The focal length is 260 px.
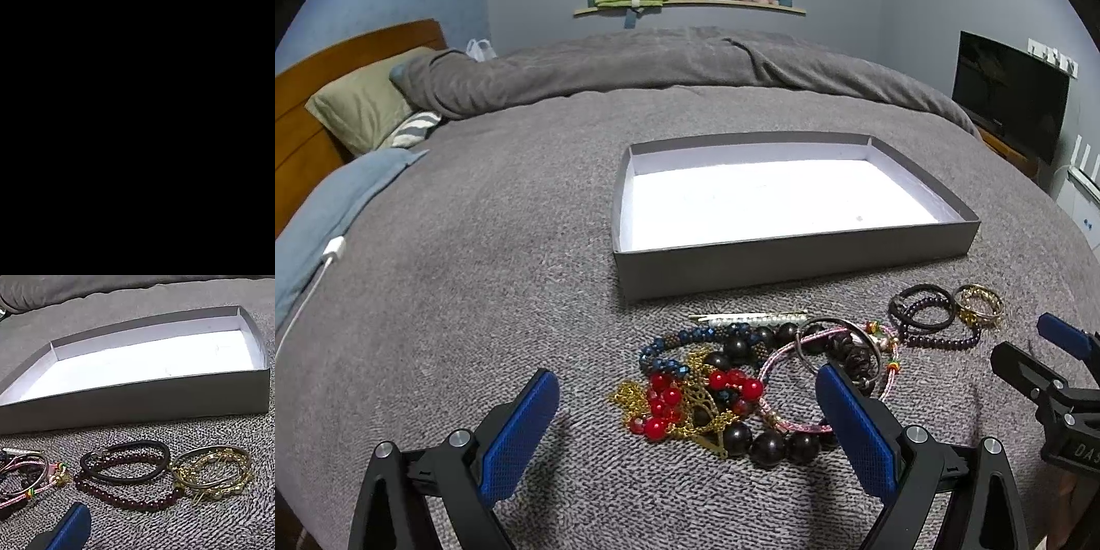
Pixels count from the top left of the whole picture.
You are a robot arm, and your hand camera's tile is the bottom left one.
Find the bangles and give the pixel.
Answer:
(215, 473)

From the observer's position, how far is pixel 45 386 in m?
0.343

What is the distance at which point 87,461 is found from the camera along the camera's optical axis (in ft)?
0.626

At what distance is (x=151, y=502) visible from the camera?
0.142 meters

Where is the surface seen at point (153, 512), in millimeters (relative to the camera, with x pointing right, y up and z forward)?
(8, -55, 139)

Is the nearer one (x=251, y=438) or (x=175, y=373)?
(x=251, y=438)

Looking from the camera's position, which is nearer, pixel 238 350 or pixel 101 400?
pixel 101 400

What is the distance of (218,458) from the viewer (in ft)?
0.515

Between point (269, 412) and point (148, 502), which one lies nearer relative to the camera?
point (148, 502)

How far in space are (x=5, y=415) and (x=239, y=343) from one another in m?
0.268

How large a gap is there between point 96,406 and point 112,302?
0.543m

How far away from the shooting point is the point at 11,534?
148mm

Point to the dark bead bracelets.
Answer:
(125,479)

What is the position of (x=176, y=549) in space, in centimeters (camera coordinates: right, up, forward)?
(1.7, -6.7, 11.6)

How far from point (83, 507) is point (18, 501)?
0.076 m

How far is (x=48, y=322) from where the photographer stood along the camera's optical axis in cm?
69.7

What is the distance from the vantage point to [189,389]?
18.0cm

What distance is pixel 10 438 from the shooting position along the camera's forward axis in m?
0.256
